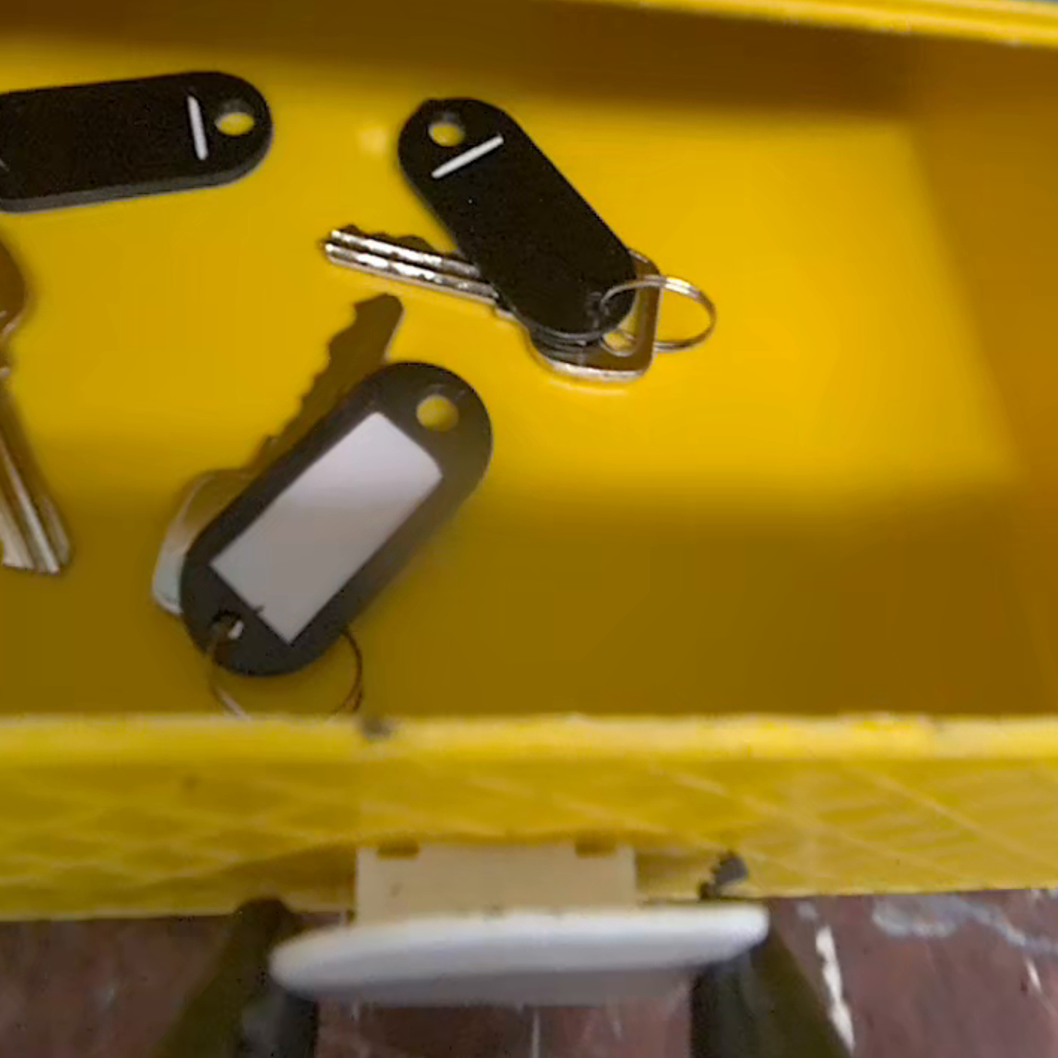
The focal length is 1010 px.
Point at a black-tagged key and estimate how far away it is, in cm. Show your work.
Position in the image: (151, 135)
Endpoints: (103, 81), (116, 198)
Apparent size = sqrt((116 - 103)^2 + (198 - 81)^2) = 118 px
Real size ≈ 1.9 cm
Distance = focal length * real size / apparent size = 1010 * 1.9 / 118 = 16.3 cm
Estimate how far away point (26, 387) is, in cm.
14.1
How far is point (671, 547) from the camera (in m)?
0.15
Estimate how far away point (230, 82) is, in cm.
16.6
